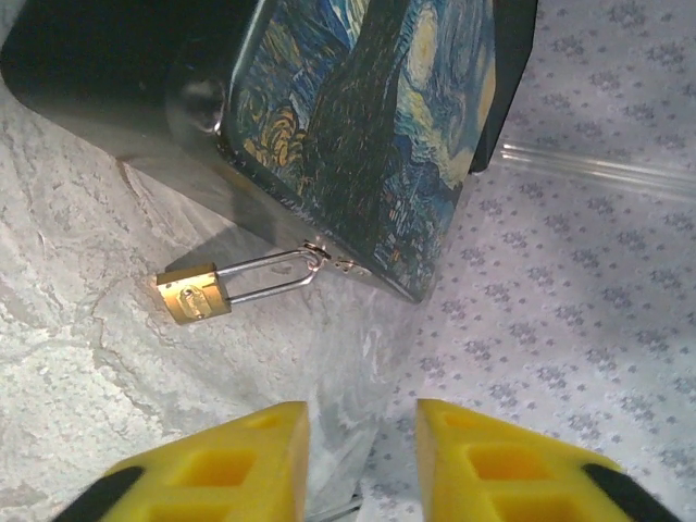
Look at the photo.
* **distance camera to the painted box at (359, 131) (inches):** 5.7
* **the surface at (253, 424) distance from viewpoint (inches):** 3.1
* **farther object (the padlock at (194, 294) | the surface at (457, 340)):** surface at (457, 340)
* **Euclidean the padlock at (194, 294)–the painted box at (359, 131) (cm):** 10.6
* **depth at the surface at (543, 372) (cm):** 73.0
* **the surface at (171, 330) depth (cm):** 21.2
